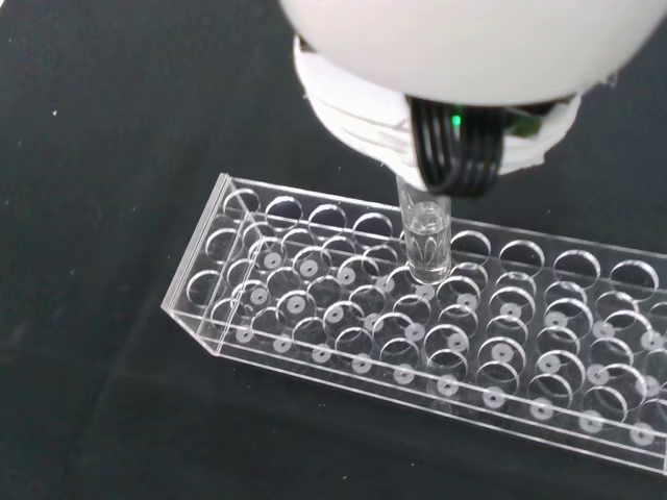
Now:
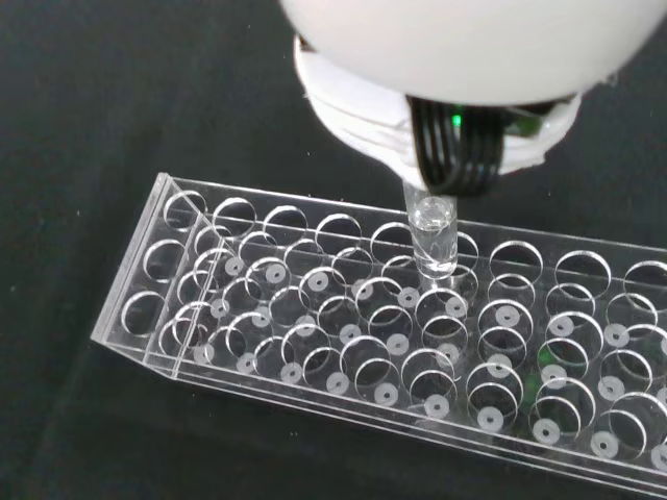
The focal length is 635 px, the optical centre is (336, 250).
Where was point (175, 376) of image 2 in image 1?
[219, 351]
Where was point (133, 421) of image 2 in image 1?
[180, 389]
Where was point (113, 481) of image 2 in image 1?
[160, 440]
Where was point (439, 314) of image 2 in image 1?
[452, 304]
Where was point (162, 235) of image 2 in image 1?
[221, 225]
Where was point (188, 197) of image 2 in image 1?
[240, 196]
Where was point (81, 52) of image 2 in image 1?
[139, 70]
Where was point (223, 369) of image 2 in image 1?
[261, 347]
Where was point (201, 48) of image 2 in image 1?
[247, 72]
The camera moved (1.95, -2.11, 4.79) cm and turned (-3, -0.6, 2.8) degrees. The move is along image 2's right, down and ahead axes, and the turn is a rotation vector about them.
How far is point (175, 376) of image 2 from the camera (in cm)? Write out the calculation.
In image 1: (219, 351)
Lens distortion: small
Without the rotation = (219, 351) rotated by (3, 0.6, -2.8) degrees = (231, 322)
Parallax in x = 231 - 175 = 56 px
Pixels from centre = 231 - 336 = -105 px
Depth = (focal length * move right - pixels from centre * move ahead) / parallax = (635 * 1.95 - (-105) * 4.79) / 56 = (1238.25 - (-502.95)) / 56 = 1741.2 / 56 = 31.1 cm
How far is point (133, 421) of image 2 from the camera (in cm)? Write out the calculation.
In image 1: (180, 389)
Lens distortion: small
Without the rotation = (180, 389) rotated by (3, 0.6, -2.8) degrees = (195, 361)
Parallax in x = 195 - 133 = 62 px
Pixels from centre = 195 - 336 = -141 px
Depth = (focal length * move right - pixels from centre * move ahead) / parallax = (635 * 1.95 - (-141) * 4.79) / 62 = (1238.25 - (-675.39)) / 62 = 1913.64 / 62 = 30.9 cm
